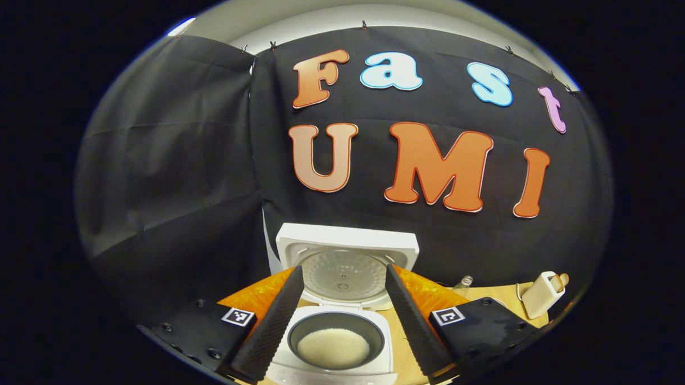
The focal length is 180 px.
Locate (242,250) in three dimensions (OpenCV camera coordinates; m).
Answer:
(-0.535, 0.349, 0.815)

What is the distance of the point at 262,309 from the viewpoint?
0.075m

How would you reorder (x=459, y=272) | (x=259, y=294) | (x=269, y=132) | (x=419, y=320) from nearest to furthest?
(x=419, y=320), (x=259, y=294), (x=459, y=272), (x=269, y=132)

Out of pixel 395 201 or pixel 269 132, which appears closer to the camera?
pixel 395 201

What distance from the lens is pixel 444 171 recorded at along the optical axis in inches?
20.70

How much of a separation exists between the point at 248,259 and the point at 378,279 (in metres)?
0.874

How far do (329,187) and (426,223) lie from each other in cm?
41.8

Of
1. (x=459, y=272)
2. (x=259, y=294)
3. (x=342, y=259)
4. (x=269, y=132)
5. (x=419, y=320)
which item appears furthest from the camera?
(x=269, y=132)

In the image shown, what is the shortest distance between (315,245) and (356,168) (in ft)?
1.469

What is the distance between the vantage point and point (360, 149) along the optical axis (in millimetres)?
648

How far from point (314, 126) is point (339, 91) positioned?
0.205 m

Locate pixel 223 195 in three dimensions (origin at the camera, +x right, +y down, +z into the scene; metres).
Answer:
(-0.544, 0.013, 0.702)

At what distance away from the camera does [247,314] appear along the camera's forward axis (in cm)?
6.3

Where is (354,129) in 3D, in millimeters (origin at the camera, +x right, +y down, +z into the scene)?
(47, -268, 639)

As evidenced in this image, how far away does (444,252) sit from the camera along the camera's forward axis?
57.7 centimetres

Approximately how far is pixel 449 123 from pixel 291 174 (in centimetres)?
74.8

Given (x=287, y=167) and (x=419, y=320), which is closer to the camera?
(x=419, y=320)

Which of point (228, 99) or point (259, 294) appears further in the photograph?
point (228, 99)

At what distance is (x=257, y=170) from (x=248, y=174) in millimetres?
64

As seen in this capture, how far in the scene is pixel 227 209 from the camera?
0.724 m

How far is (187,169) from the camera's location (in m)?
0.510

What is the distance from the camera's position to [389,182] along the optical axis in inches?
24.52

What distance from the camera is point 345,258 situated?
28.8 cm
